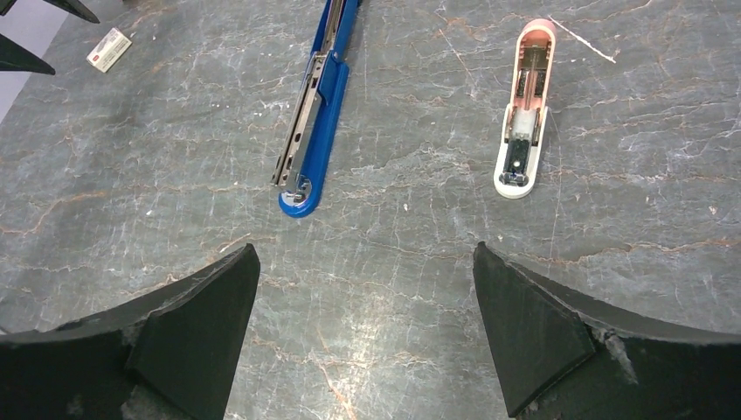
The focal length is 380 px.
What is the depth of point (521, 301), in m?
0.103
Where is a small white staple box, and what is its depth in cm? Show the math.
Position in the image: (109, 50)
Opposite edges: (94, 66), (122, 35)
Apparent size = √((122 - 94)² + (66 - 35)²) = 42 px
Physical size ≈ 5.4 cm
Depth = focal length × physical size / apparent size = 380 × 5.4 / 42 = 48.9 cm
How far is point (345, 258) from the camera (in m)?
0.294
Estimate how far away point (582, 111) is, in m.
0.271
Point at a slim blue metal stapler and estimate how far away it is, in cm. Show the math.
Position in the image: (300, 172)
Opposite edges: (297, 102), (339, 111)
Apparent size = √((339 - 297)² + (111 - 102)²) = 43 px
Physical size ≈ 3.7 cm
Depth = focal length × physical size / apparent size = 380 × 3.7 / 43 = 32.7 cm
